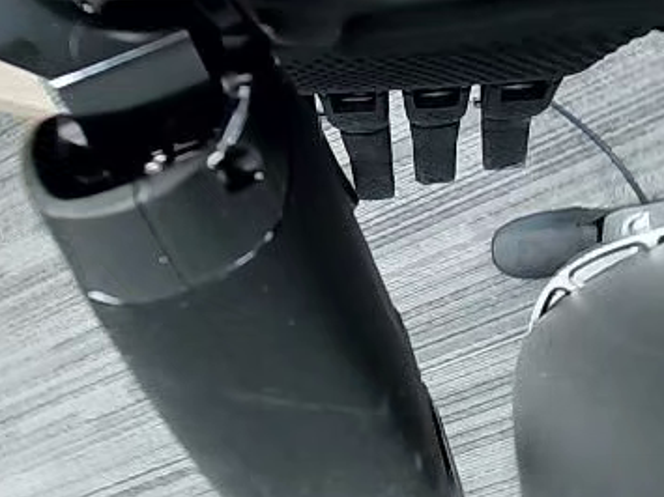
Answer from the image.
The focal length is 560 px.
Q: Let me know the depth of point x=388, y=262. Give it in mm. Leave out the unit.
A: 573
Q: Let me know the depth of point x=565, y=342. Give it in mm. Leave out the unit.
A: 115
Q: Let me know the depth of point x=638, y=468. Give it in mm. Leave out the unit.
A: 79
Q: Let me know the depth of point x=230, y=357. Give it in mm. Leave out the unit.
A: 69
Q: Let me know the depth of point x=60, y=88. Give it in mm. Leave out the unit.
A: 62
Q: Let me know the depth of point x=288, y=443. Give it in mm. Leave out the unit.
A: 78
